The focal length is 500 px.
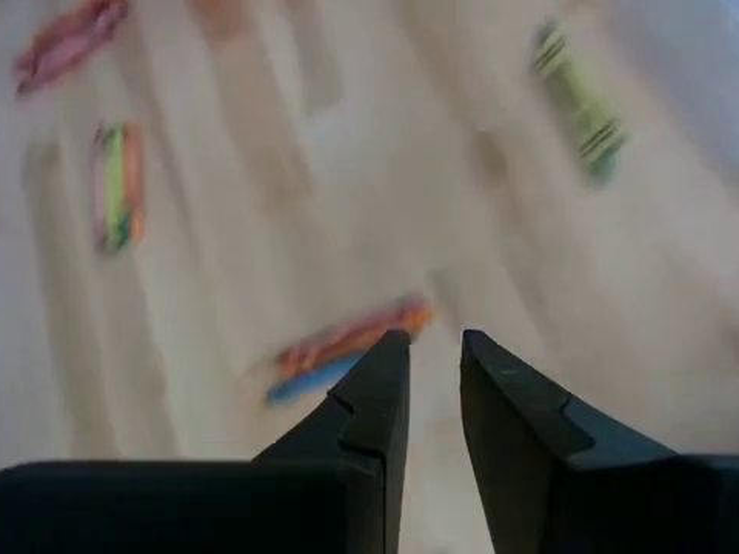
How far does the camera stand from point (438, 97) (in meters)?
0.304

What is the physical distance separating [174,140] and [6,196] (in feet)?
0.489

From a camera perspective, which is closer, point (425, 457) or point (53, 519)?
point (53, 519)

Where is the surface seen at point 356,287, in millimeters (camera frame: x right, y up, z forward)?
(-7, -6, 293)

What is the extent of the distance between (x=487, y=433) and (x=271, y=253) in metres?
0.247

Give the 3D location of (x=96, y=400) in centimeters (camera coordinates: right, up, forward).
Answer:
(-17.4, -7.9, 32.8)

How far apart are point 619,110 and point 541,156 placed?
49 mm

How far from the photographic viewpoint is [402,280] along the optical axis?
0.285 m

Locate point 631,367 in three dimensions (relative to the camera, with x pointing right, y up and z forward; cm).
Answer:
(13.0, -4.4, 24.0)

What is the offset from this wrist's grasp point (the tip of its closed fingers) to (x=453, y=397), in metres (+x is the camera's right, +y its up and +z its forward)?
(0.028, -0.046, 0.154)

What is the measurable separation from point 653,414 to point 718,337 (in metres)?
0.049

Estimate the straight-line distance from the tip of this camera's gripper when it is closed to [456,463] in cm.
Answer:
16.8

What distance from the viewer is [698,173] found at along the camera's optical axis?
0.249 meters

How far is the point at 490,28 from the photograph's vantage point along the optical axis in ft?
0.998

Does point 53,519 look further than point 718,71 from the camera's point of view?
No

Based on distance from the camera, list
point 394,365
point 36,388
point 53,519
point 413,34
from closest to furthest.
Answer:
1. point 53,519
2. point 394,365
3. point 413,34
4. point 36,388

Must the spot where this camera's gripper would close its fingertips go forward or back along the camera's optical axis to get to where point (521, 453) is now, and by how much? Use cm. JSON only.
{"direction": "back", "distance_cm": 3.8}

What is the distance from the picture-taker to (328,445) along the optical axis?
0.061 m

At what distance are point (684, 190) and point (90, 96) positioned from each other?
0.415m

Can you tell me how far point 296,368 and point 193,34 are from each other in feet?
0.868

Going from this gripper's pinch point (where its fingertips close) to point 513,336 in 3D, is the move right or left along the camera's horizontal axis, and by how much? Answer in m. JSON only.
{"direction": "right", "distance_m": 0.060}

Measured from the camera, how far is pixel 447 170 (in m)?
0.292

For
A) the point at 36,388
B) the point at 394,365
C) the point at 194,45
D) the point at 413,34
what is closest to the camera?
the point at 394,365

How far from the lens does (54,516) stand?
35mm

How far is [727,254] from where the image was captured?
0.778 feet

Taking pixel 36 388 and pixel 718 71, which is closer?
pixel 718 71

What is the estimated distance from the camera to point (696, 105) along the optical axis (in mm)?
257
